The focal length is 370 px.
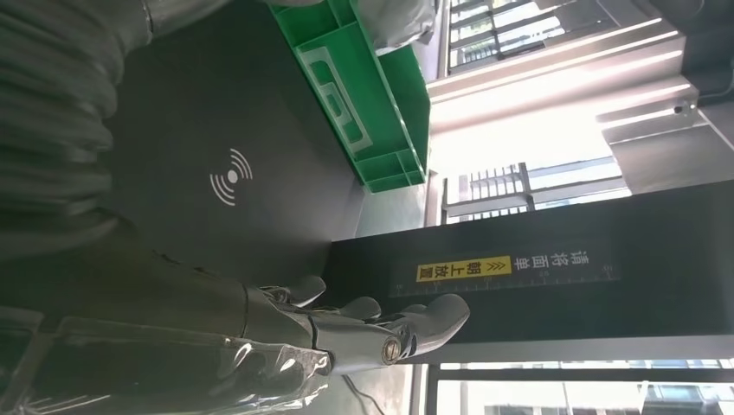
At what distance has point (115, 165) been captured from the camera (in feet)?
0.78

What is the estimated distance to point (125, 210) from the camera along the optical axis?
239mm

